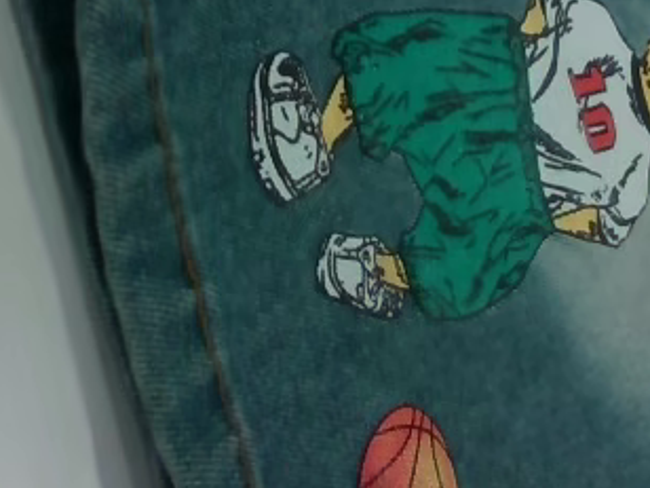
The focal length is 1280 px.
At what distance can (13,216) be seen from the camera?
174 mm

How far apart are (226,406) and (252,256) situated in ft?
0.079

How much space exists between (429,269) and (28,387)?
90 mm

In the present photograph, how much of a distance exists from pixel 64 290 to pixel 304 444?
1.98 inches

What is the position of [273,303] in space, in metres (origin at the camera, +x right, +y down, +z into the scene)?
(-0.008, 0.009, 0.206)

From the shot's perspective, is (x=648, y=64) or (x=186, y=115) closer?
(x=186, y=115)

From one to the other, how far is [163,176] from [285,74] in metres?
0.035

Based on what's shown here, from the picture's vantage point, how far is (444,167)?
248 mm

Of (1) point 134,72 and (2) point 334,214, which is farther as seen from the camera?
(2) point 334,214

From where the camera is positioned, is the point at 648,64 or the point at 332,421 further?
the point at 648,64

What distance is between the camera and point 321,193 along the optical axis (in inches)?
8.60

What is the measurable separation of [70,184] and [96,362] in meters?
0.026

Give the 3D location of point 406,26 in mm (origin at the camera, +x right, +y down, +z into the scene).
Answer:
(15, -41, 244)

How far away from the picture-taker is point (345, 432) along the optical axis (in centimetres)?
21.5

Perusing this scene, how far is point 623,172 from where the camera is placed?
0.302 metres

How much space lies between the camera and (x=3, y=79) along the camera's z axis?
17.5 cm

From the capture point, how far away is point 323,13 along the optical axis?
225mm

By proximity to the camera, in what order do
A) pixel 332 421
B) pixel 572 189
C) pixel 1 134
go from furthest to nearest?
pixel 572 189, pixel 332 421, pixel 1 134

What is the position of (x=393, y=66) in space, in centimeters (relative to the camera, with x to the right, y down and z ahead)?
(1.3, -3.3, 23.9)

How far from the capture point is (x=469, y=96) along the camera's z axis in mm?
257

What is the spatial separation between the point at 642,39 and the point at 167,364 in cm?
17.5

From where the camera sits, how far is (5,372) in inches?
6.68

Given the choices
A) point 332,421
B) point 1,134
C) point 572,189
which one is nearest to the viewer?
point 1,134
